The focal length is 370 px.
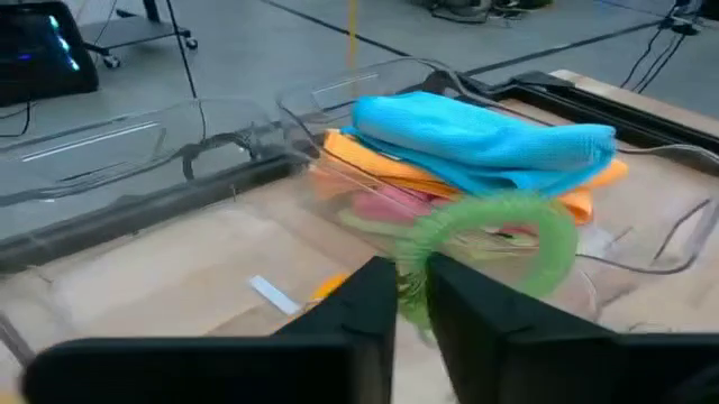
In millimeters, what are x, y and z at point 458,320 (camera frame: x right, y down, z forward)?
(19, 23, 73)

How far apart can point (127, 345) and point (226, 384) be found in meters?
0.010

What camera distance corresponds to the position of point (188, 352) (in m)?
0.034

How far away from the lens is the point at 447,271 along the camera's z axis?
8.6cm

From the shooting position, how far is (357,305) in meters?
0.069

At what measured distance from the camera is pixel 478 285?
3.03 inches

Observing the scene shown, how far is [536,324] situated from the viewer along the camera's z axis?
0.194 feet

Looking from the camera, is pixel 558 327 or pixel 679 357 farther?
pixel 558 327

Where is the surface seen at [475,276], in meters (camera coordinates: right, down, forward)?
(0.026, 0.016, 0.083)

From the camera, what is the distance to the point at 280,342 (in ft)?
0.114

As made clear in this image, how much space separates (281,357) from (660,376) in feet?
0.115

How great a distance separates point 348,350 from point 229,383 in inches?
0.48

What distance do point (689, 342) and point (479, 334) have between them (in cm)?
3.4

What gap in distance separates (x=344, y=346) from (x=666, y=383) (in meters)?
0.030

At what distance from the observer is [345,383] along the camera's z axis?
3.6 centimetres

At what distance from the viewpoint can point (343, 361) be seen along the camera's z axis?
35 mm

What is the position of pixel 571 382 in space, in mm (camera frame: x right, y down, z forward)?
(22, 18, 38)

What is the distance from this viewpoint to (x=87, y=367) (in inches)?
1.39
